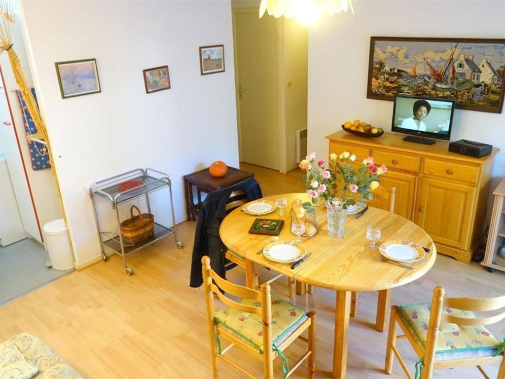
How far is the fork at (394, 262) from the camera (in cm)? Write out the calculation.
Opposite edges: (375, 255), (411, 270)
Physical size ≈ 21.1 cm
Size in the image = √((411 − 375)² + (270 − 255)²) = 39 px
Focal length ≈ 440 px
Depth = focal length × physical size / size in the image = 440 × 21.1 / 39 = 238.1 cm
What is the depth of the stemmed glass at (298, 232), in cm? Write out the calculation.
Opposite edges: (298, 221), (298, 242)
Physical size ≈ 12.0 cm
Size in the image = 242 − 221 = 21 px
Depth = focal length × physical size / size in the image = 440 × 12.0 / 21 = 251.4 cm
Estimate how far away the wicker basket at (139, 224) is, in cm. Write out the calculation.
Opposite edges: (134, 205), (134, 244)
Physical size ≈ 34.0 cm
Size in the image = 244 − 205 = 39 px
Depth = focal length × physical size / size in the image = 440 × 34.0 / 39 = 383.6 cm
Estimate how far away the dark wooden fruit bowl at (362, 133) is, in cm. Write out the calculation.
Opposite edges: (342, 129), (383, 133)
Physical size ≈ 37.5 cm
Size in the image = √((383 − 342)² + (133 − 129)²) = 41 px
Depth = focal length × physical size / size in the image = 440 × 37.5 / 41 = 402.4 cm
